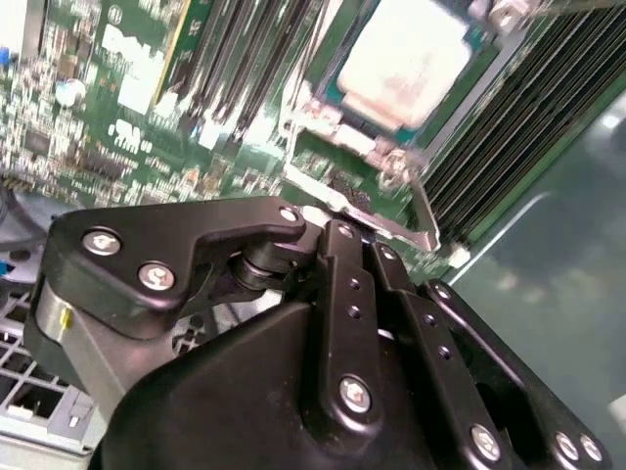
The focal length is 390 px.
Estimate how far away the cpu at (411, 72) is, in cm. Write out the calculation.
True span: about 5.3 cm
Endpoints: (354, 25), (449, 104)
Span in pixels = sqrt((449 - 354)^2 + (104 - 25)^2) = 124 px
Distance from the camera = focal length * true span / span in pixels = 390 * 5.3 / 124 = 16.7 cm
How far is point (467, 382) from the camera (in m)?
0.08
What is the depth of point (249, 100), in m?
0.17
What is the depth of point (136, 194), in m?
0.20
